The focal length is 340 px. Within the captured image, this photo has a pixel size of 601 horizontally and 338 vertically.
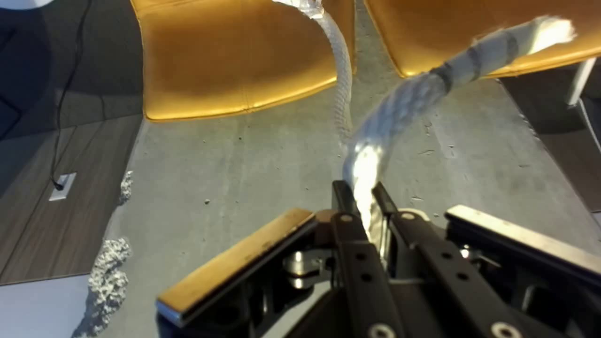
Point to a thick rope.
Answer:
[404, 110]

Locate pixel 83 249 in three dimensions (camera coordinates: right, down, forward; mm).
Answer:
(-857, 321, 1369)

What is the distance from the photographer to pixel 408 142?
1.923ft

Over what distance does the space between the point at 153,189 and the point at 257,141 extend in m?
0.210

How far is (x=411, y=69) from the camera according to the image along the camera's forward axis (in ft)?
1.701

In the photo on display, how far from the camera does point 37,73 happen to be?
63.18 inches

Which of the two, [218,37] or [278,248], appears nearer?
[278,248]

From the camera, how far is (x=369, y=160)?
0.499ft

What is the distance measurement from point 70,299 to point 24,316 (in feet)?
0.535

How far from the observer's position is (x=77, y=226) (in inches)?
56.80

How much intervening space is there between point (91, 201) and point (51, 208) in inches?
7.65

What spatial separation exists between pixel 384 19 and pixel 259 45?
0.214m

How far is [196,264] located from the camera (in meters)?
0.520

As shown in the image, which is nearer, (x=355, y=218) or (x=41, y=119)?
(x=355, y=218)

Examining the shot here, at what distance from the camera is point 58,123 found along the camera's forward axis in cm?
184.3

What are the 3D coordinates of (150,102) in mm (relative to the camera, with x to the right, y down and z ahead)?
(-246, -110, 569)

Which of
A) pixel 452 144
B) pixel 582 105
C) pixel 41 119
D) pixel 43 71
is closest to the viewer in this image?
pixel 452 144

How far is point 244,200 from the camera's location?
0.577 m
